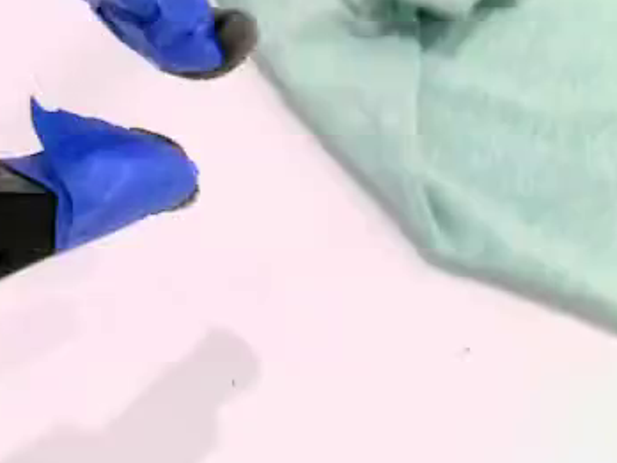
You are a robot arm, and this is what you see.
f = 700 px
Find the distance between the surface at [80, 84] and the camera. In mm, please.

Around 209 millimeters.

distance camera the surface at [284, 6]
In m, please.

Around 0.192 meters.

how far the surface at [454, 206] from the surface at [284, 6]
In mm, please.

Around 77 millimeters.

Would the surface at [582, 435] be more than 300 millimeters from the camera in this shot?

No.

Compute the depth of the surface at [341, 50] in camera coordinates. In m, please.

Around 0.182 meters.

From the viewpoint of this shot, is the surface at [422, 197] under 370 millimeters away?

Yes.

